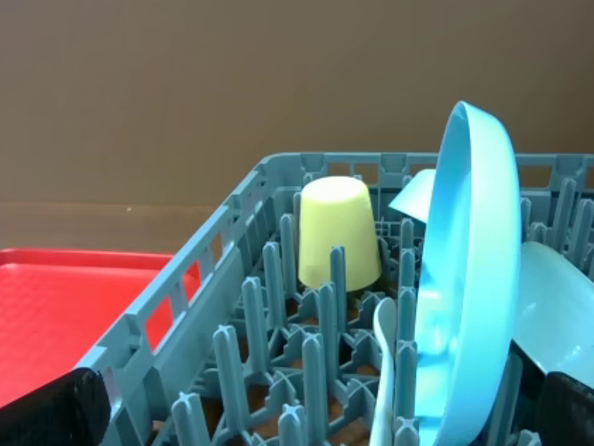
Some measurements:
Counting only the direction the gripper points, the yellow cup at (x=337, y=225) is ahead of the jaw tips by 26.5 centimeters.
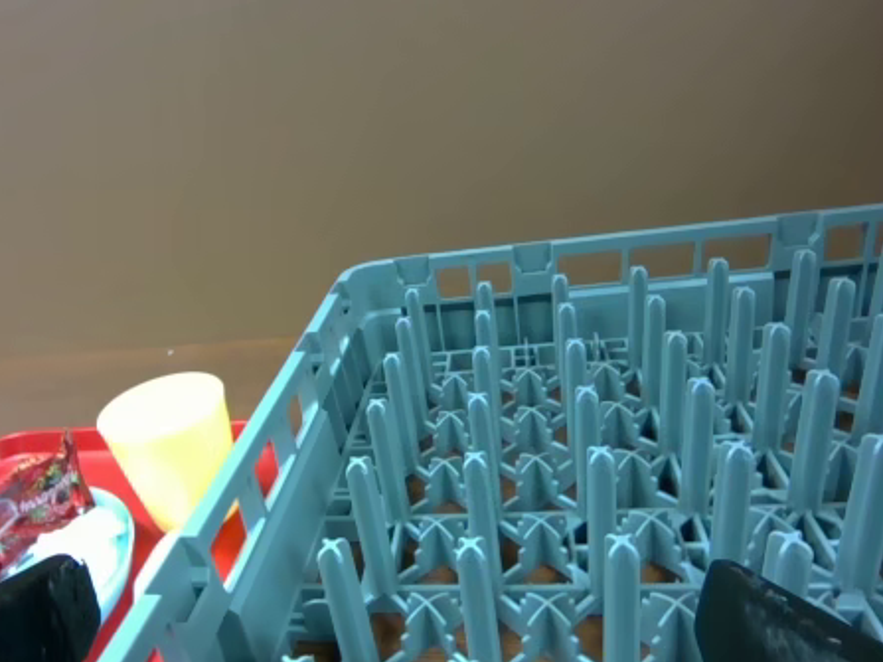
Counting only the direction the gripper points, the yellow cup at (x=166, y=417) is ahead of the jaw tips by 25.8 centimeters.
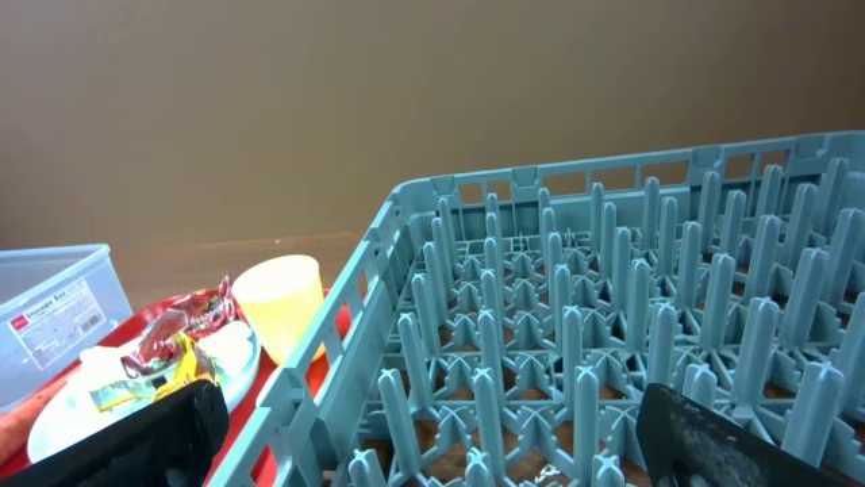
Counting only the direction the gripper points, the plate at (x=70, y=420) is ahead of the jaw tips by 19.6 centimeters.
